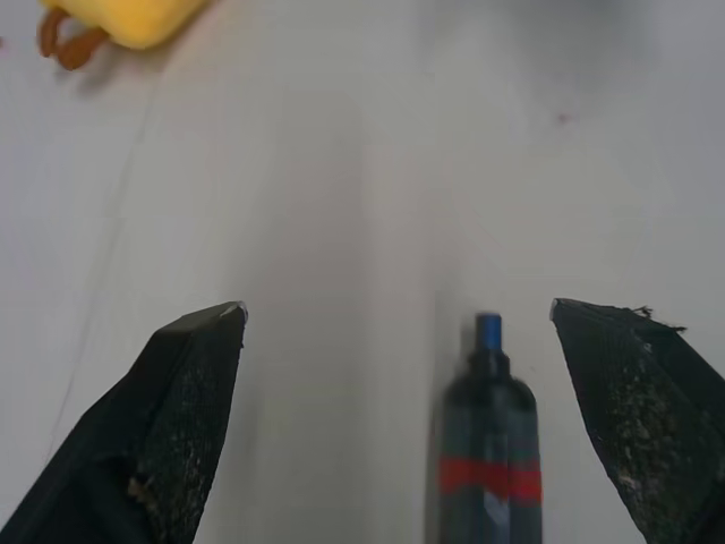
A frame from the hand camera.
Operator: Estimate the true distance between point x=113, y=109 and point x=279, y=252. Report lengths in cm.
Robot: 13.5 centimetres.
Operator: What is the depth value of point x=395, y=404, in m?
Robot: 0.174 metres.
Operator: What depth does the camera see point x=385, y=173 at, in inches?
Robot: 8.1 inches.
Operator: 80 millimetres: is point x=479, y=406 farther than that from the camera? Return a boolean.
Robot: True
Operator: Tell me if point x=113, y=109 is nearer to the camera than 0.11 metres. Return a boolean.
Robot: False
